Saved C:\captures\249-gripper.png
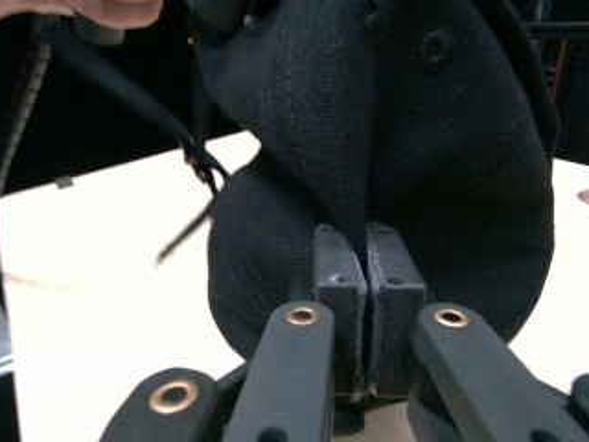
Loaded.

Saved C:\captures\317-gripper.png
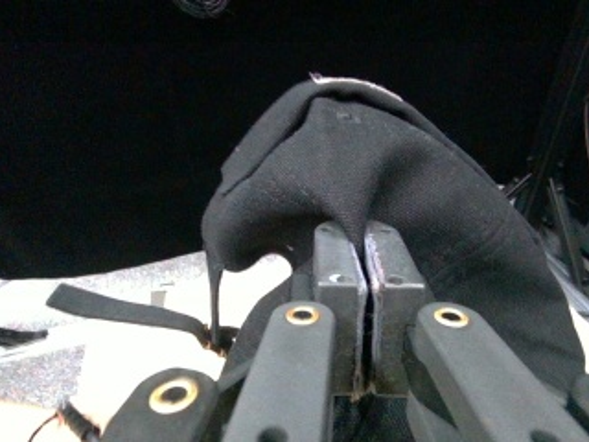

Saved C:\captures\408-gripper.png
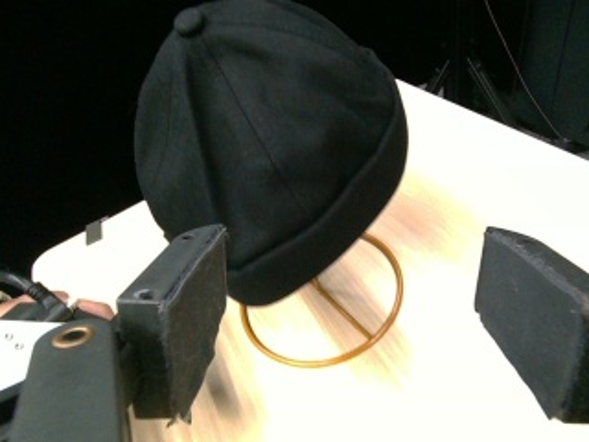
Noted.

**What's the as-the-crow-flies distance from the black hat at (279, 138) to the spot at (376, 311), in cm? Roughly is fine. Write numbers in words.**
Twenty-two centimetres.

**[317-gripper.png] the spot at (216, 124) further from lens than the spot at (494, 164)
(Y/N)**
N.

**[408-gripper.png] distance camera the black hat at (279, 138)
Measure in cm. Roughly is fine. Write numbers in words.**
Nineteen centimetres.

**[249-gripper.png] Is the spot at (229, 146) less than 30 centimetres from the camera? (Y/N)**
N.

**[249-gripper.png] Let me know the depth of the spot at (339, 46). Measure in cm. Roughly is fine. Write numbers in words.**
Eight centimetres.

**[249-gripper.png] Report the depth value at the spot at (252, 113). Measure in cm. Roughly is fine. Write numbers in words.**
Eleven centimetres.

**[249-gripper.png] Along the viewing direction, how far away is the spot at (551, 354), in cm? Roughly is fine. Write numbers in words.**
Twenty-four centimetres.

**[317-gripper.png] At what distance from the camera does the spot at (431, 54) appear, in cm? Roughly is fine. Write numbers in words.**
One hundred eight centimetres.

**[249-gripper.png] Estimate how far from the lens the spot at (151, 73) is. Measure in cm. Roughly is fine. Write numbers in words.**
One hundred nineteen centimetres.

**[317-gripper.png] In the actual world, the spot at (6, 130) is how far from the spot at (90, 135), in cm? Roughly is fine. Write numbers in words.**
Eighteen centimetres.

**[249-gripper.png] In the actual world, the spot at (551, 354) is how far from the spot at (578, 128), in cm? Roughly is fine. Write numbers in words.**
One hundred seventy centimetres.

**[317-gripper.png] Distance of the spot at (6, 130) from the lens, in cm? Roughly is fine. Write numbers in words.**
Ninety-seven centimetres.

